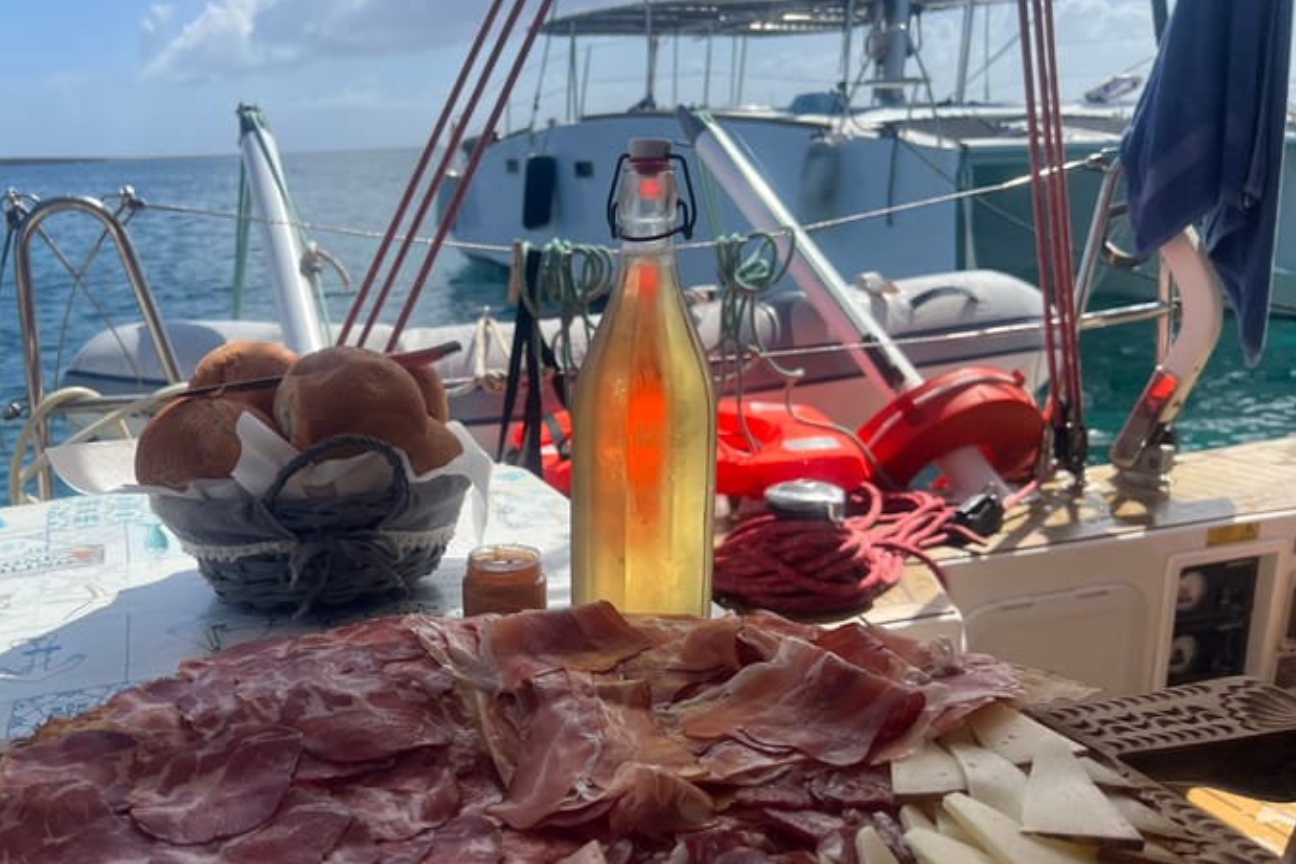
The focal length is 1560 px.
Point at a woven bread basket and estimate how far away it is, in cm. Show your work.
Position in the image: (319, 535)
Opposite edges: (185, 546), (457, 516)
Size in pixels = sqrt((457 - 185)^2 + (546 - 516)^2) = 274 px
Actual size ≈ 20.4 cm
Distance from the camera = focal length * actual size / size in pixels = 1560 * 20.4 / 274 = 116.1 cm
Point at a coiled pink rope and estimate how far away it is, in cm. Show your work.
Position in the image: (834, 552)
Opposite edges: (712, 583), (963, 525)
Size in pixels = sqrt((963 - 712)^2 + (583 - 525)^2) = 258 px
Actual size ≈ 25.5 cm
Distance from the camera = focal length * actual size / size in pixels = 1560 * 25.5 / 258 = 154.2 cm
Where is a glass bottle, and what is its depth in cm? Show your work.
Position in the image: (643, 414)
Opposite edges: (639, 610), (647, 138)
Size in pixels = sqrt((647 - 639)^2 + (610 - 138)^2) = 472 px
Actual size ≈ 32.7 cm
Distance from the camera = focal length * actual size / size in pixels = 1560 * 32.7 / 472 = 108.1 cm
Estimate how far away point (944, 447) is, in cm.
193.3
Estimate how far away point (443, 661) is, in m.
0.964
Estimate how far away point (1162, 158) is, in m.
1.777
